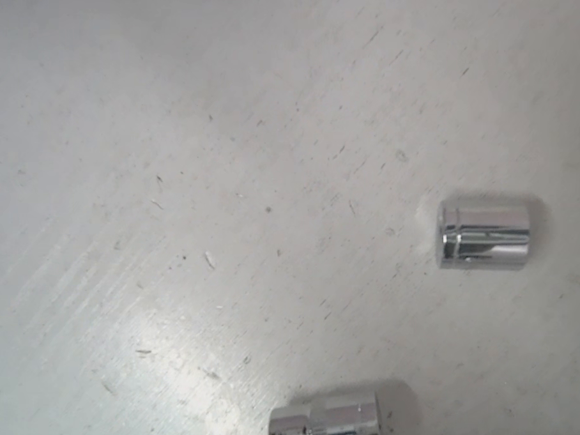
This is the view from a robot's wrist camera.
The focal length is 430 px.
Input: Depth of the spot at pixel (96, 19) from the viewer (millimetres)? No need to be exact. Spell it out.
Output: one hundred forty-three millimetres
Input: Measure the spot at pixel (467, 211) to the spot at pixel (36, 428), straight line. [millimetres] No need to be exact. Spell it out.
Output: one hundred forty-three millimetres
Input: The spot at pixel (96, 19) and the spot at pixel (304, 71): distance (millimetres)? No need to be exact. Spell it out.
Output: sixty-eight millimetres
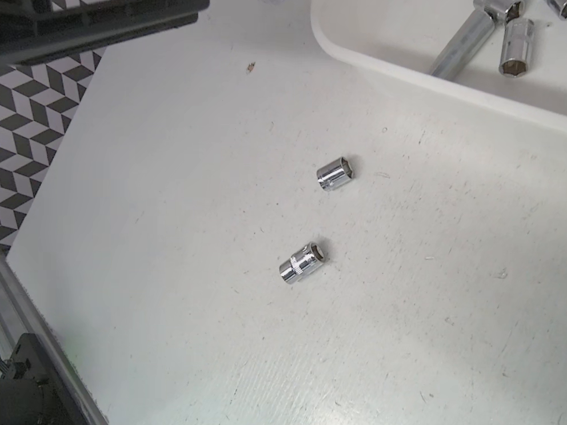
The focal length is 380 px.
Input: Depth of the spot at pixel (102, 24) from the viewer (millimetres)? No need to be exact. Spell it out.
Output: one hundred forty-eight millimetres
Input: Measure the spot at pixel (508, 308) to the spot at pixel (114, 265), straight line. [millimetres] No need to be exact. Spell it out.
Output: three hundred fifty-one millimetres
Input: The spot at pixel (287, 367) and the spot at pixel (102, 24): distance (millimetres)? No need to be exact. Spell it out.
Output: one hundred ninety-eight millimetres
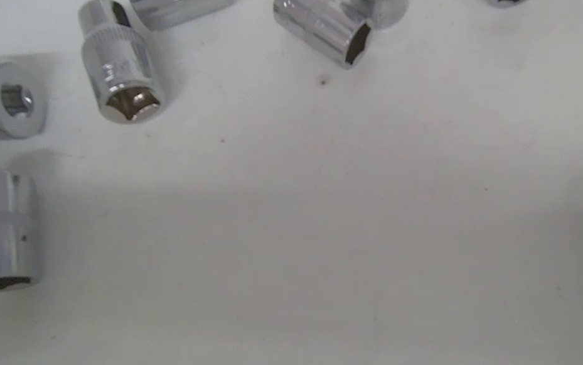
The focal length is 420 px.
Input: Depth of the spot at pixel (68, 141) from the viewer (millimetres)? No need to be exact. Spell it out.
Output: one hundred nineteen millimetres
Input: Measure the spot at pixel (344, 299) to the spot at pixel (334, 221), straight line. [millimetres] No need to be exact. Spell it out.
Output: eighteen millimetres
Input: The spot at pixel (68, 141) and the spot at pixel (479, 158): distance (millimetres)? No need to be exact. Spell it out.
Output: one hundred nine millimetres
